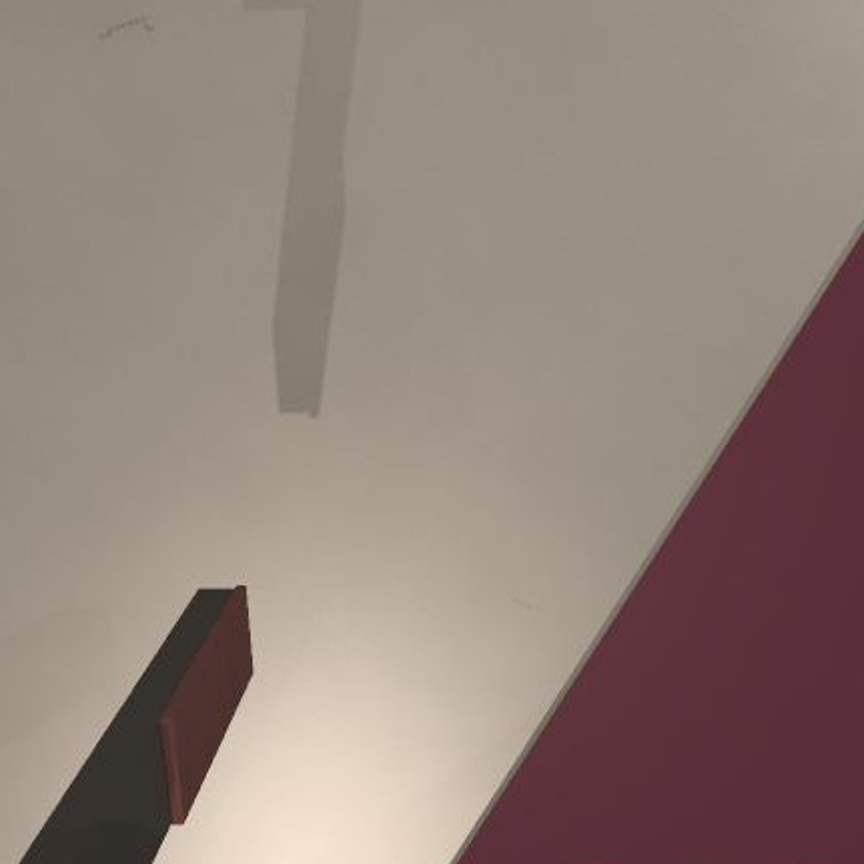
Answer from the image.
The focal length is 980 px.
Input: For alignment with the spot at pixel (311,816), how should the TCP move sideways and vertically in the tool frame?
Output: left by 4.7 cm, down by 5.6 cm
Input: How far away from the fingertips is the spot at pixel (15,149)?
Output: around 10.9 cm
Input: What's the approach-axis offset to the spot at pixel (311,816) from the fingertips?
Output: around 2.9 cm
